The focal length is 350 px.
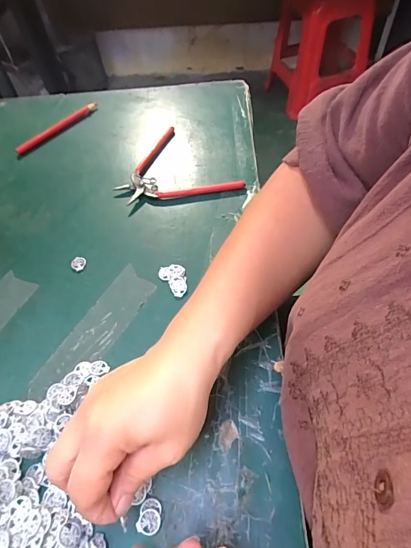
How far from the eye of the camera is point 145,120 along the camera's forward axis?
1.668ft

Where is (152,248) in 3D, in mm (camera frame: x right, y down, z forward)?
(-56, -27, 369)

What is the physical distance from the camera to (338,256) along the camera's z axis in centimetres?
20.7

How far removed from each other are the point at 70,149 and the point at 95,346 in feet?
0.959

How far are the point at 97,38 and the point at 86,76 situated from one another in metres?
0.200

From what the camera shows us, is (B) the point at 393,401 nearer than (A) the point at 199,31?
Yes

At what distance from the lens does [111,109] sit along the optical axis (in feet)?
1.714

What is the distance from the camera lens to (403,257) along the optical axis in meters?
0.164

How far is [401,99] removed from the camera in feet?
0.683

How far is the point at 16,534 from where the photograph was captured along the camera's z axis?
23.0cm

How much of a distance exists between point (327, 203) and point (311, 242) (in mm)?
31

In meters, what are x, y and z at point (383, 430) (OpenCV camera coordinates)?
(0.078, 0.069, 0.154)

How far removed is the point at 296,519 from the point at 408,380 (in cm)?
14.7

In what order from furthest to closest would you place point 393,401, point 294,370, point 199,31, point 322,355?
point 199,31 → point 294,370 → point 322,355 → point 393,401

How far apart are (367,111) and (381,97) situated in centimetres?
1.2

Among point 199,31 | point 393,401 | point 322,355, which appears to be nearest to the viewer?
point 393,401

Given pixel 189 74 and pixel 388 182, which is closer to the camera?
pixel 388 182

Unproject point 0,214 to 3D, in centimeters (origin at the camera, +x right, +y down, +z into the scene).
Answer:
(-24.2, -7.1, 41.4)

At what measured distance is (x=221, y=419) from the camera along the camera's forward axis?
272mm

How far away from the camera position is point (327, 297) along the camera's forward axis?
0.643 feet

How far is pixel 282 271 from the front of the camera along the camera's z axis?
0.261m

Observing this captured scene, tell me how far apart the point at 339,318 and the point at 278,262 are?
0.079 metres
